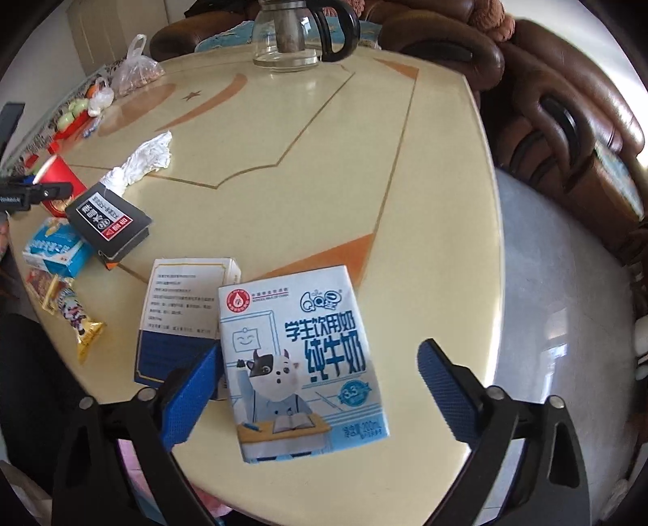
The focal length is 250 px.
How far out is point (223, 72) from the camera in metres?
0.336

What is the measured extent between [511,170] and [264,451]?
1.310 metres

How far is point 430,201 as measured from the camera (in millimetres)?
190

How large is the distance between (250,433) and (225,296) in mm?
62

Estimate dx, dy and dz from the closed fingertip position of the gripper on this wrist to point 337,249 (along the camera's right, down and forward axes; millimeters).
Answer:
(10, -53, 40)

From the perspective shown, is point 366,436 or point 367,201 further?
point 367,201

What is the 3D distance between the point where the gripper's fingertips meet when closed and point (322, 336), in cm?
2.8

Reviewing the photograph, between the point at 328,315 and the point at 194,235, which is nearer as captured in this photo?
the point at 328,315

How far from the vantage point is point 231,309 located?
106 mm

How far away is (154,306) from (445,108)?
413mm

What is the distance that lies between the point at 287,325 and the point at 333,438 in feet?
0.171

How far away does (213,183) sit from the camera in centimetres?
19.8

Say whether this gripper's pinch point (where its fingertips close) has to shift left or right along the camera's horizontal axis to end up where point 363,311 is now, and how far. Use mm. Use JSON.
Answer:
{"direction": "right", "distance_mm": 25}

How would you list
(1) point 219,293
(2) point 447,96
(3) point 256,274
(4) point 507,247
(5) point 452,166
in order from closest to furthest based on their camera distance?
(1) point 219,293 → (3) point 256,274 → (5) point 452,166 → (2) point 447,96 → (4) point 507,247

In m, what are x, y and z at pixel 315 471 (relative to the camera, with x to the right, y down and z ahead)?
(-0.003, 0.115, 0.111)

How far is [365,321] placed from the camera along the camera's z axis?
149 mm

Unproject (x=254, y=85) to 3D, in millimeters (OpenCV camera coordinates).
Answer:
(-101, -286, 291)

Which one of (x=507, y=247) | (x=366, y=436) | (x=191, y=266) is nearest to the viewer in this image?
(x=366, y=436)

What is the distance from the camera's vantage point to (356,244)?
17.1 cm

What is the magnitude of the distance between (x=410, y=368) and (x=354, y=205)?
0.407ft

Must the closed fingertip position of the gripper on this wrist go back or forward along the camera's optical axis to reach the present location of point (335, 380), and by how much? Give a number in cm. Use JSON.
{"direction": "back", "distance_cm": 3.4}

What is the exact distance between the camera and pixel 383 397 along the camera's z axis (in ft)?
0.425

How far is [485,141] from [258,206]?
30.1 cm

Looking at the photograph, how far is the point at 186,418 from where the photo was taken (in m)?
0.071

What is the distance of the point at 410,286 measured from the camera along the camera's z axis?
159 millimetres

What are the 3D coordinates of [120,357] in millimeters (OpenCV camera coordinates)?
(-150, 63, 134)

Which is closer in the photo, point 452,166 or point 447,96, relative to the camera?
point 452,166
